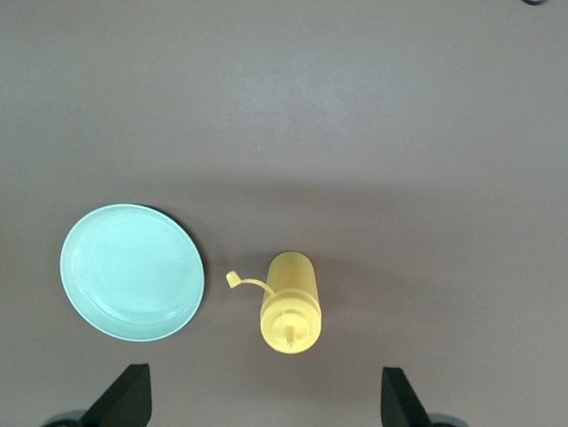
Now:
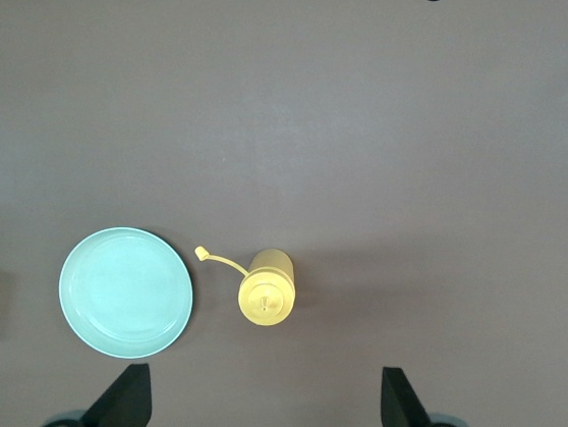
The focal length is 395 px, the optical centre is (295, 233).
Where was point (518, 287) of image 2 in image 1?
[544, 330]
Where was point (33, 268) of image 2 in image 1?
[34, 231]
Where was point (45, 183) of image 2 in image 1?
[55, 141]
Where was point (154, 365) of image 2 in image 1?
[153, 348]
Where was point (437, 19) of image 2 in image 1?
[529, 24]
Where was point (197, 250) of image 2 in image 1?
[229, 275]
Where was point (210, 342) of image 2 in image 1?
[215, 335]
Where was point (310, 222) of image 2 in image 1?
[342, 230]
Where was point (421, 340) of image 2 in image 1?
[433, 366]
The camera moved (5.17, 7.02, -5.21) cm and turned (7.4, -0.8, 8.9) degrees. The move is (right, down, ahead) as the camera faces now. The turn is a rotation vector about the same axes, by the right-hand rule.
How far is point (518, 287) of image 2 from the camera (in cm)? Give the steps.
Match in image 1: (544, 330)
Lens distortion: small
Without the rotation = (544, 330) rotated by (-7.4, 0.8, -8.9) degrees = (577, 344)
Disparity in x = 577 − 518 = 59 px
Pixels from centre = 577 − 295 = 282 px
Depth = (focal length × move right − pixels from centre × move ahead) ÷ disparity = (395 × 5.17 − 282 × (-5.21)) ÷ 59 = (2042.15 − (-1469.22)) ÷ 59 = 3511.37 ÷ 59 = 59.5 cm
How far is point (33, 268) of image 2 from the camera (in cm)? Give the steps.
Match in image 1: (34, 231)
Lens distortion: small
Without the rotation = (34, 231) rotated by (-7.4, 0.8, -8.9) degrees = (45, 322)
Disparity in y = 322 − 268 = 54 px
Pixels from centre = 322 − 233 = 89 px
Depth = (focal length × move down − pixels from centre × move ahead) ÷ disparity = (395 × 7.02 − 89 × (-5.21)) ÷ 54 = (2772.9 − (-463.69)) ÷ 54 = 3236.59 ÷ 54 = 59.9 cm
